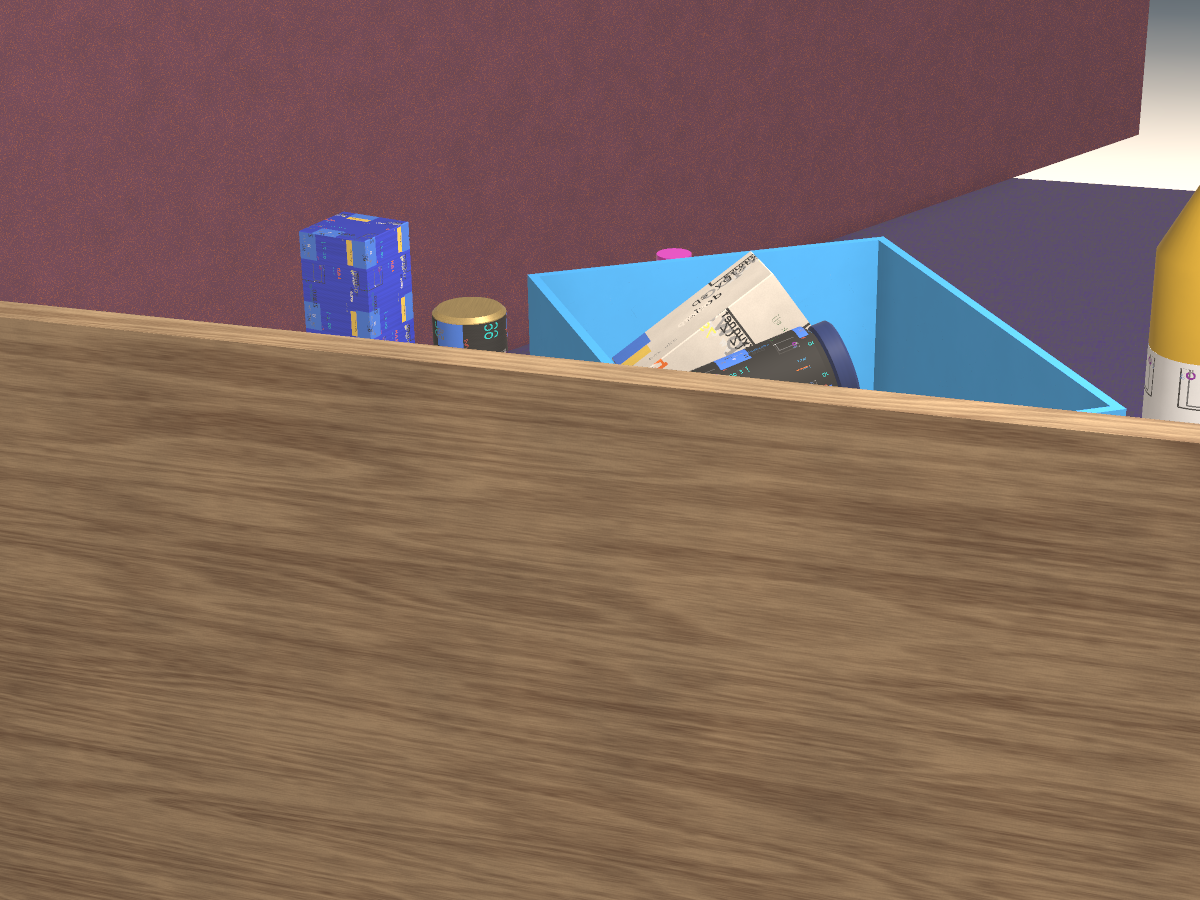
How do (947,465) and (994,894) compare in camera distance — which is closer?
(947,465)

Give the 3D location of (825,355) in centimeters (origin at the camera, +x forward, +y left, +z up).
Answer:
(151.4, -15.7, 6.6)

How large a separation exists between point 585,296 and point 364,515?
30.25 inches

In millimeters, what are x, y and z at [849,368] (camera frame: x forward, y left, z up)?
(1513, -174, 57)

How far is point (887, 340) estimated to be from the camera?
177.1 cm

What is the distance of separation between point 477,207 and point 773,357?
3.204 m

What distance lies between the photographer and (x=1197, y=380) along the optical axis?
65.91 inches

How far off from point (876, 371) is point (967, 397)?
17.6 cm

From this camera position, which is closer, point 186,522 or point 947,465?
point 947,465

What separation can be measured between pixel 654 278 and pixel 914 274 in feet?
0.669

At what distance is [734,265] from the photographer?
63.66 inches

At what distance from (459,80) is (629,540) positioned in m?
3.709

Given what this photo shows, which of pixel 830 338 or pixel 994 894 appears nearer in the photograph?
pixel 994 894

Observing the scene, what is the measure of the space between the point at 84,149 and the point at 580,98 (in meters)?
1.255

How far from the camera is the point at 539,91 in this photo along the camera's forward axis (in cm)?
469.8

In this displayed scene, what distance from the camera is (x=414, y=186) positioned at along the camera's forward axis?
4519mm

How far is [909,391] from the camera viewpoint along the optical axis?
5.709 ft

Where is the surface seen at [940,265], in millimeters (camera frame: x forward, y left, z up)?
(5353, -839, 455)

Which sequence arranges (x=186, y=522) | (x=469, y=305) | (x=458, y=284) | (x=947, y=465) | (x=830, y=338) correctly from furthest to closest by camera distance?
(x=458, y=284) > (x=469, y=305) > (x=830, y=338) > (x=186, y=522) > (x=947, y=465)

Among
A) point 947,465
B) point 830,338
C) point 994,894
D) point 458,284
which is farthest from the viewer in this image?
point 458,284

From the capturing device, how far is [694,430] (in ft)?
2.926

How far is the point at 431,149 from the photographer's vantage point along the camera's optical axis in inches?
178.14

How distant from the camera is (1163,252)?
1.669 metres
